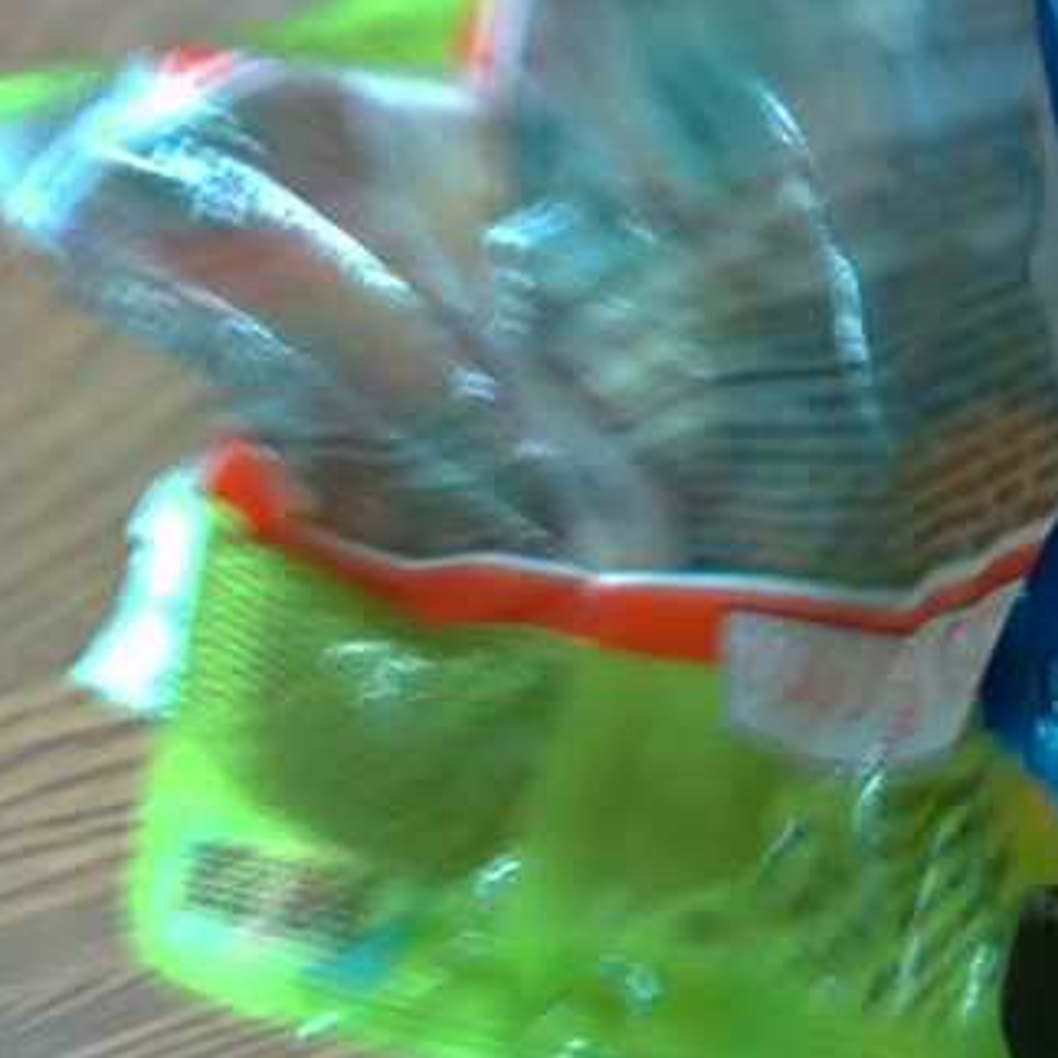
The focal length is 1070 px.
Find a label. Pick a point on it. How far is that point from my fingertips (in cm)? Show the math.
Where the fingertips would meet: at (482, 942), depth ≈ 9.5 cm
Label: at (846, 692), depth ≈ 13.2 cm
Forward = object depth − fingertip depth = 13.2 − 9.5 = 3.7 cm
Right of the fingertips ≈ 4.5 cm
Down from the fingertips ≈ -1.7 cm
Straight-line distance = √(forward² + right² + down²) = √(3.7² + 4.5² + (-1.7)²) = 6.1 cm
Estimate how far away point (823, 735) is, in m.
0.132
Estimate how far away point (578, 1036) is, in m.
0.138
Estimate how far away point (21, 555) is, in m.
0.216
